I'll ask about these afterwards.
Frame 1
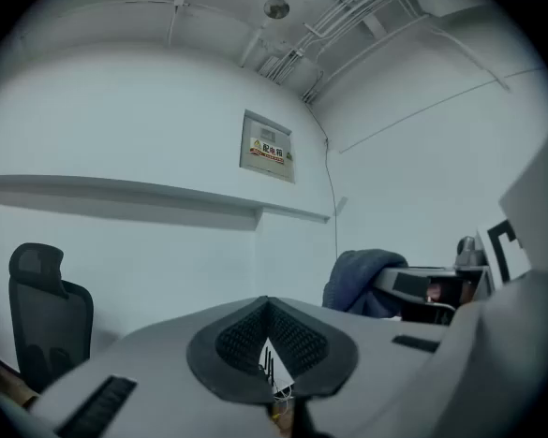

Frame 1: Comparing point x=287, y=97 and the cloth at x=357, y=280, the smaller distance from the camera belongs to the cloth at x=357, y=280.
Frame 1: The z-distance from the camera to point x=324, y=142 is 1631 mm.
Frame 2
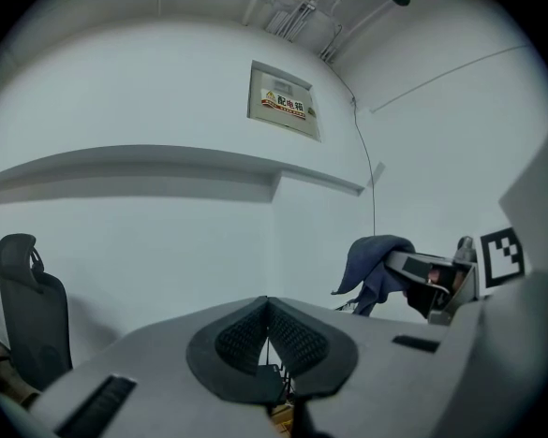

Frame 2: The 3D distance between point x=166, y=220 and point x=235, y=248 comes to 343 mm.
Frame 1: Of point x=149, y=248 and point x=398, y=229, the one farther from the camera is point x=398, y=229.
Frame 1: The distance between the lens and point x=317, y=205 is 1208 mm.
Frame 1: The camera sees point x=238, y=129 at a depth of 907 mm.
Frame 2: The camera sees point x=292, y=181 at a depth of 722 mm.
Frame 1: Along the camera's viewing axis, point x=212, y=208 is 826 mm out.
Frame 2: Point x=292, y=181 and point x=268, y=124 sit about 308 mm from each other.
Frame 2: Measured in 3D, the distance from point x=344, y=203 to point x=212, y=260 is 871 mm.
